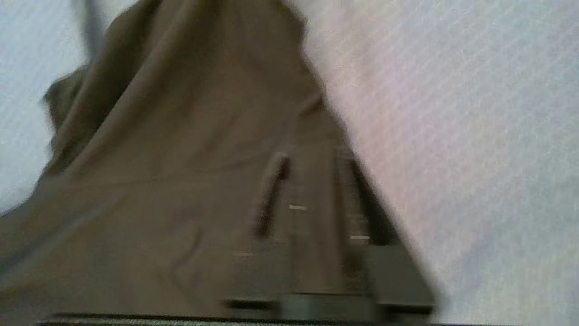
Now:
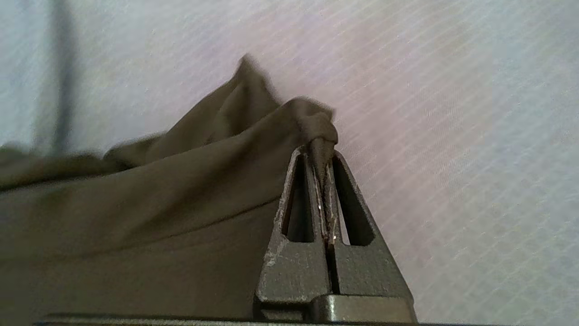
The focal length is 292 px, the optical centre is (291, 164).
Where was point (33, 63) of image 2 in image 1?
out of view
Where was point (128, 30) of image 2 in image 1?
out of view
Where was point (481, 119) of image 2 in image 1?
out of view
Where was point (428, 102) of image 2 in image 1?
out of view
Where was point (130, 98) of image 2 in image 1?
out of view
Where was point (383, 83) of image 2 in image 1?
out of view
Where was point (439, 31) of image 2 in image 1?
out of view
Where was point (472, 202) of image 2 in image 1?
[422, 20]
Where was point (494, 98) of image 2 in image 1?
out of view
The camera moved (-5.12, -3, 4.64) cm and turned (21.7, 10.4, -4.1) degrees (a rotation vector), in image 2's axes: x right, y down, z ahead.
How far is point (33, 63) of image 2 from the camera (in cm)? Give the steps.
Same point in image 1: out of view, so can't triangulate
Estimated depth ≈ 17.7 cm
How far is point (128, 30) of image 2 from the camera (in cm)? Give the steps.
Same point in image 1: out of view, so can't triangulate
Estimated depth ≈ 19.1 cm
